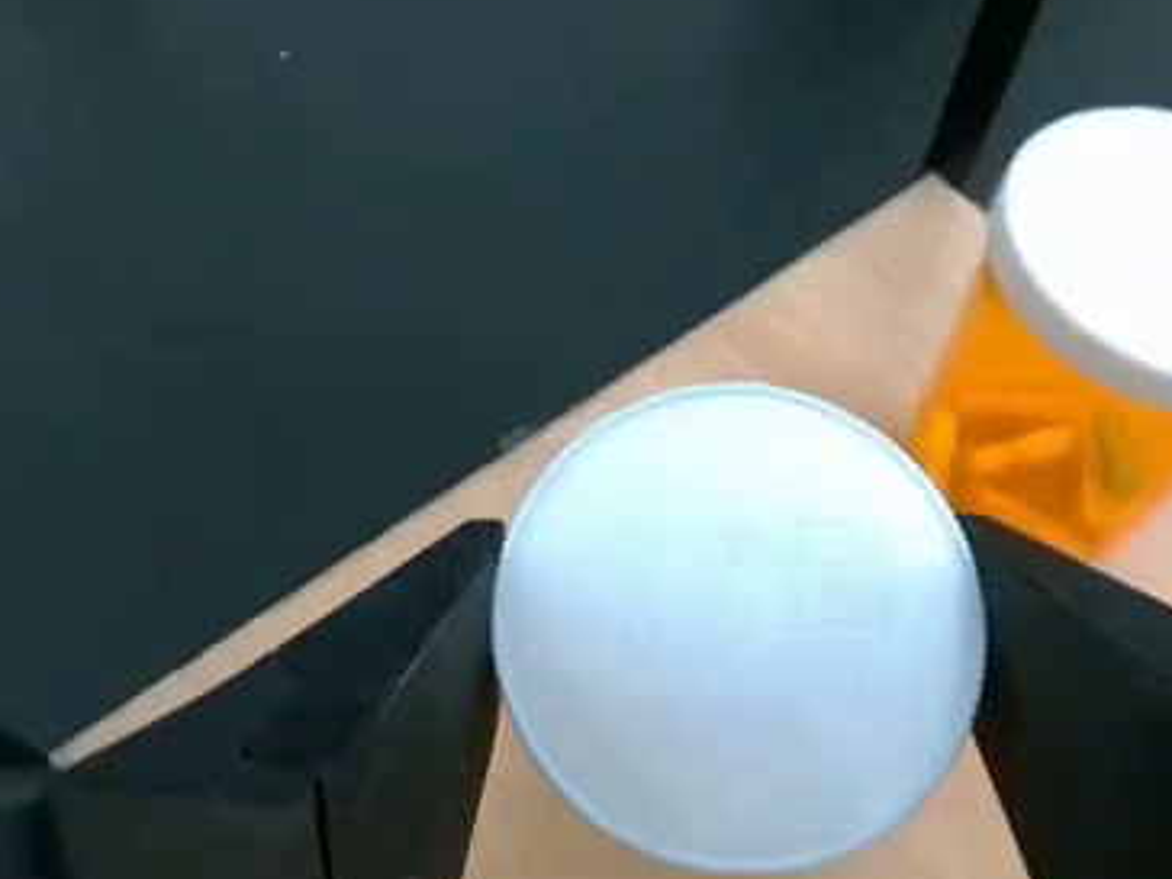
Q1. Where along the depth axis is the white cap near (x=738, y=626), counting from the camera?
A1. 3.6 inches

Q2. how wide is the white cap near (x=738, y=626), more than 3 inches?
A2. No

